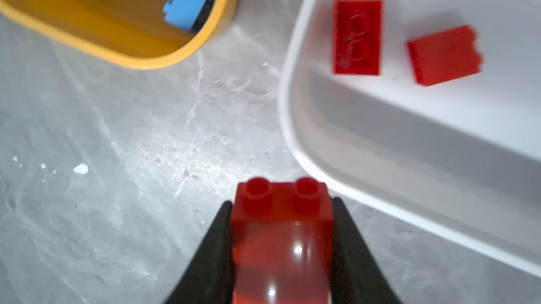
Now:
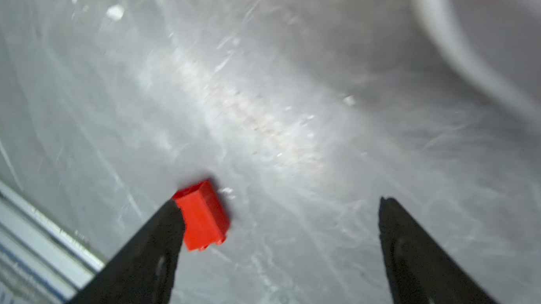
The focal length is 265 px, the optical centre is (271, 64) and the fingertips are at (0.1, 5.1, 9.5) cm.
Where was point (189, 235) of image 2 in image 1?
out of view
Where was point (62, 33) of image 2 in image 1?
[34, 197]
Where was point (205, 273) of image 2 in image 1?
out of view
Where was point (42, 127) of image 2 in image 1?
[24, 290]
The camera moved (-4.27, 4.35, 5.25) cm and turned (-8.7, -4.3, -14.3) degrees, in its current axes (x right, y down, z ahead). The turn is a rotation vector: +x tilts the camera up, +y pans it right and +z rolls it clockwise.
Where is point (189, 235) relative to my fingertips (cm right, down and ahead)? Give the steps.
Match in image 1: out of view, so can't triangulate
Estimated depth ≈ 19.6 cm
Right of the camera ≈ -6.1 cm
Down from the camera ≈ 11.8 cm
From the fingertips = (right, down, depth) - fingertips = (-6.1, 11.8, 19.6) - (0.1, 5.1, 9.5) = (-6.2, 6.7, 10.1) cm
Between the fingers? no
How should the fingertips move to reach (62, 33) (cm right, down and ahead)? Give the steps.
Match in image 1: (34, 197)
Lens distortion: small, but non-square pixels can throw off triangulation
Estimated depth ≈ 21.0 cm
Right of the camera ≈ -16.7 cm
Down from the camera ≈ -2.3 cm
From the fingertips = (right, down, depth) - fingertips = (-16.7, -2.3, 21.0) - (0.1, 5.1, 9.5) = (-16.8, -7.4, 11.5) cm
Between the fingers? no
